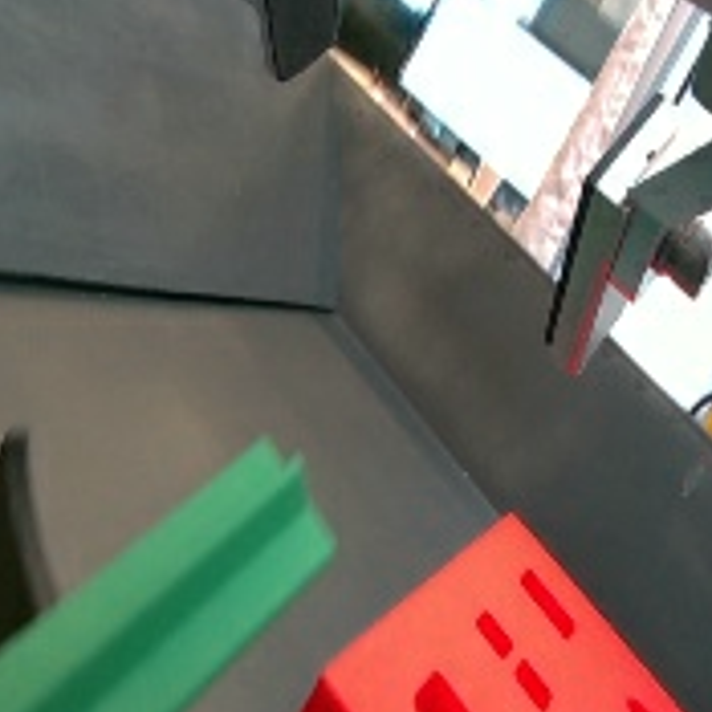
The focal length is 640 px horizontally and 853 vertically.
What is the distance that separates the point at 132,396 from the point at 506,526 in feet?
0.773

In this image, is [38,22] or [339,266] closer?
[38,22]

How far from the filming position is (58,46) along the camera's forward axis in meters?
0.393

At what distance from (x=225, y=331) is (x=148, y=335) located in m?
0.071

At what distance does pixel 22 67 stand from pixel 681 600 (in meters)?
0.528

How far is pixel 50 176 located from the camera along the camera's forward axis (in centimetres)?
38.3

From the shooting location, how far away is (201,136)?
1.608ft

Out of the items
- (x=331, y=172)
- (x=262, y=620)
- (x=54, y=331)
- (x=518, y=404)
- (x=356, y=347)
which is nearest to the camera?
(x=262, y=620)

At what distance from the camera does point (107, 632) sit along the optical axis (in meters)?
0.150

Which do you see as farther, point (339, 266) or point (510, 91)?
point (510, 91)

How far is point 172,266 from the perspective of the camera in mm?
456

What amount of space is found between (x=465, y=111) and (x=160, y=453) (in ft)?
7.282

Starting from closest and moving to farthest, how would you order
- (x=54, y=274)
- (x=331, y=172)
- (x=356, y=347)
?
(x=54, y=274) < (x=356, y=347) < (x=331, y=172)

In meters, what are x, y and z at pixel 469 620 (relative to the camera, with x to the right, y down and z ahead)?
(0.056, 0.097, 0.315)

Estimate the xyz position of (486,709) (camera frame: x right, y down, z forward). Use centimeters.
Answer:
(5.6, 11.3, 27.6)

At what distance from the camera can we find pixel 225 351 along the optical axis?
45.4cm

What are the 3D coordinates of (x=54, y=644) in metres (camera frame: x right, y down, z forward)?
(-0.068, 0.049, 0.152)

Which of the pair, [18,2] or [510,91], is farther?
[510,91]

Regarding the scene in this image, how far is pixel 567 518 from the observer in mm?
518

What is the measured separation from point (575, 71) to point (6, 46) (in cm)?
222.5

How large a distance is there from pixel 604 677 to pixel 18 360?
336 mm

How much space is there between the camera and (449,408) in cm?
56.9

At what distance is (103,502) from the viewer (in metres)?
0.302
